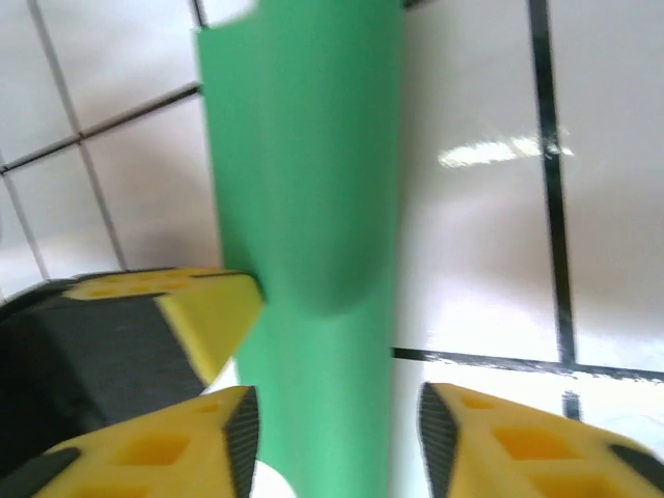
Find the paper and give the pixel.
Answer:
(311, 187)

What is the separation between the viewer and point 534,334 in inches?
4.36

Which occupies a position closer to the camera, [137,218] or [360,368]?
[360,368]

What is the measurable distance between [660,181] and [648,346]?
40 millimetres

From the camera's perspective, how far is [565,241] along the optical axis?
99 millimetres

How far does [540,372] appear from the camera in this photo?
0.371 feet

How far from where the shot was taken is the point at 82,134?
0.639 feet

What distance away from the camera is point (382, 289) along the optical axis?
118 mm

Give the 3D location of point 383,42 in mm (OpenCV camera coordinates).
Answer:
(12, -48, 93)

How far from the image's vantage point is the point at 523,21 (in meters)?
0.090

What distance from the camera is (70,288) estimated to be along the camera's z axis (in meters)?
0.145

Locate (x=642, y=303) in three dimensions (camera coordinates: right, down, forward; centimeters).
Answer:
(7.3, 1.2, 9.5)

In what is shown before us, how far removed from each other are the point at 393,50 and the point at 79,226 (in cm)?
20.3

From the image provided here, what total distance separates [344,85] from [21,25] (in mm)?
192

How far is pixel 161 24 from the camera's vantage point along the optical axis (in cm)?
14.6

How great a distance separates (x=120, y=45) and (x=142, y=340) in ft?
0.384

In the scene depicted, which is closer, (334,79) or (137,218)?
(334,79)

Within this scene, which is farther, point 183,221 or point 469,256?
point 183,221
